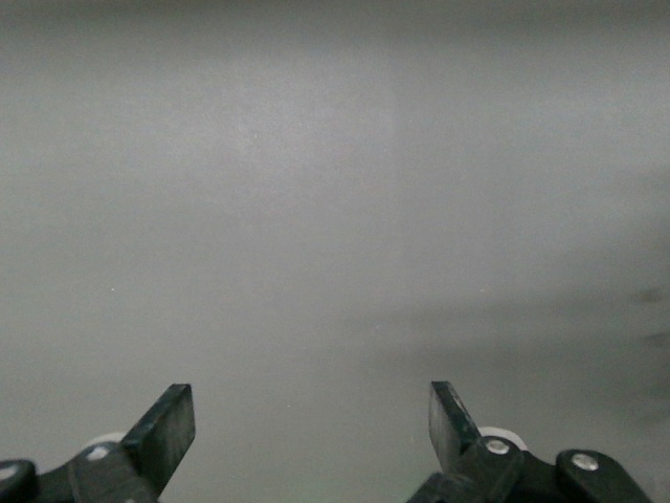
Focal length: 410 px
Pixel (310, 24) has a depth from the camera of 54.2 centimeters.
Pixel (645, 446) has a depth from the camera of 59.6 centimeters.
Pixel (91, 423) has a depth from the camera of 63.7 centimeters.
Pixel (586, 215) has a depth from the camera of 55.8 centimeters.
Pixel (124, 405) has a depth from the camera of 63.0 centimeters.
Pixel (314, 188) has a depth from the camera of 57.1 centimeters.
